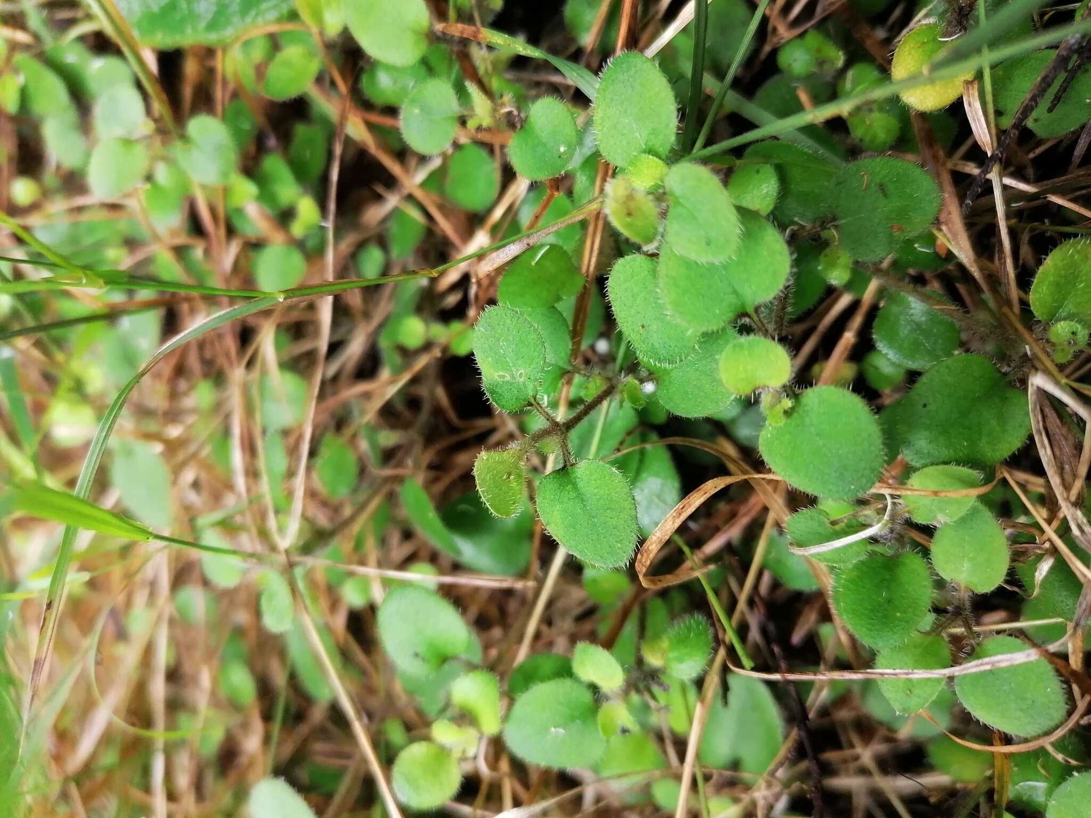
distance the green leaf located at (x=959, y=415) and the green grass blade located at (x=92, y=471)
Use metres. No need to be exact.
0.09 metres
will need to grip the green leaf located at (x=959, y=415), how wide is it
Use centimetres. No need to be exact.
1 centimetre
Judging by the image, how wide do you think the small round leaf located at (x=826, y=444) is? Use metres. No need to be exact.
0.01 metres
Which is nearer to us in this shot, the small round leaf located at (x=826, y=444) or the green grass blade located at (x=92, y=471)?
the small round leaf
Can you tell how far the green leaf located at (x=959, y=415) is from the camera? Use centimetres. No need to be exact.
9 centimetres
